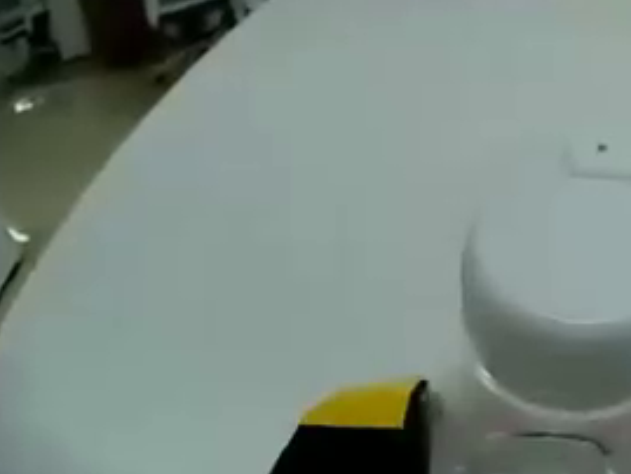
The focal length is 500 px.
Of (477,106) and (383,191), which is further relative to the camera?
(477,106)

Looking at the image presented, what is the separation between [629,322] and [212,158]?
1.399ft

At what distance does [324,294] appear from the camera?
301mm

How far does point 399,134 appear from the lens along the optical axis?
41.5 centimetres

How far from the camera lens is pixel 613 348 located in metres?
0.057

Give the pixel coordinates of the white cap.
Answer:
(575, 282)

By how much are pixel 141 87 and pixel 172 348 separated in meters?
2.797

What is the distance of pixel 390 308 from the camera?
282mm

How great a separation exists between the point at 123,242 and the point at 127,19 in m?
3.041

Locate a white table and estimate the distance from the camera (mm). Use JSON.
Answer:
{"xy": [320, 179], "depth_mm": 389}

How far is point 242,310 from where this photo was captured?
12.12 inches

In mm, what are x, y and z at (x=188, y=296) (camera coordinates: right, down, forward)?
(-87, 40, 326)

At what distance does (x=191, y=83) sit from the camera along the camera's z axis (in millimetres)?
600

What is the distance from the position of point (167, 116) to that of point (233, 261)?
0.272m

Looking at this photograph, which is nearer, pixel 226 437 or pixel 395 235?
pixel 226 437

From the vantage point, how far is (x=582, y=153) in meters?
0.345

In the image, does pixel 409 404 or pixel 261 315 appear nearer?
pixel 409 404

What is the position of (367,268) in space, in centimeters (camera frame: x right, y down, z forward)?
(3.2, 1.9, 30.9)

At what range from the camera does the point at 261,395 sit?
260mm
